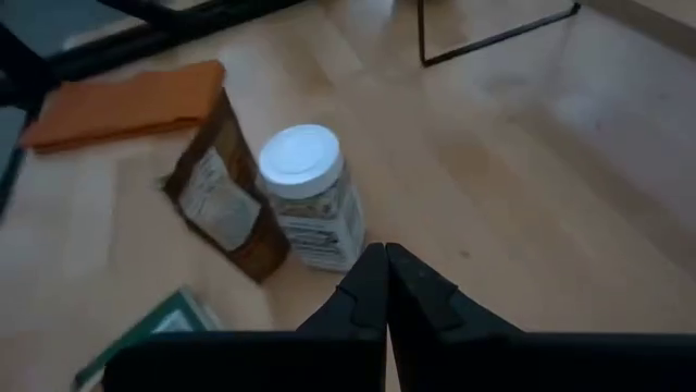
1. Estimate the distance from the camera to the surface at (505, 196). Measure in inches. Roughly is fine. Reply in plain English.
11 in, roughly.
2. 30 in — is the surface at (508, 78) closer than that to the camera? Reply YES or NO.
YES
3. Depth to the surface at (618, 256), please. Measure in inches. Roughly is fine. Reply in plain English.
9 in, roughly.
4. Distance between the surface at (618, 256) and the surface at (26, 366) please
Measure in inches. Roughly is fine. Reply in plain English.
Close to 17 in.
